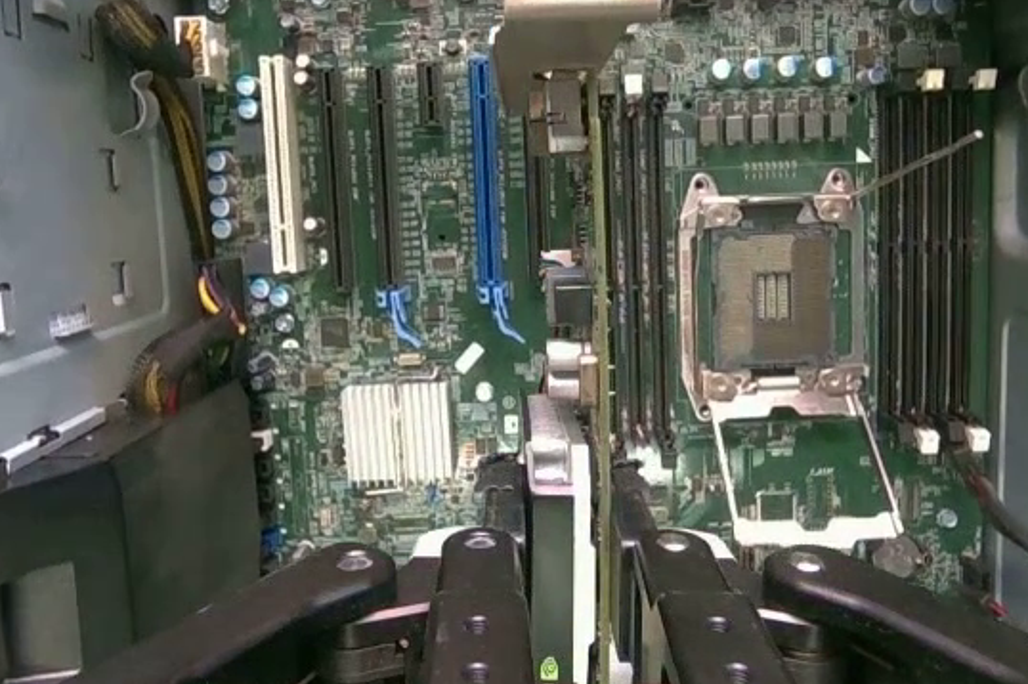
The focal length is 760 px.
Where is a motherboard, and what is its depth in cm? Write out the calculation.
Position in the image: (402, 220)
Endpoints: (216, 235), (988, 235)
Size in pixels = 988 - 216 = 772 px
Actual size ~ 31.6 cm
Distance = focal length * actual size / size in pixels = 760 * 31.6 / 772 = 31.1 cm
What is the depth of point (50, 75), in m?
0.222
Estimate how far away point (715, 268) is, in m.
0.308
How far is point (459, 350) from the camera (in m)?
0.315
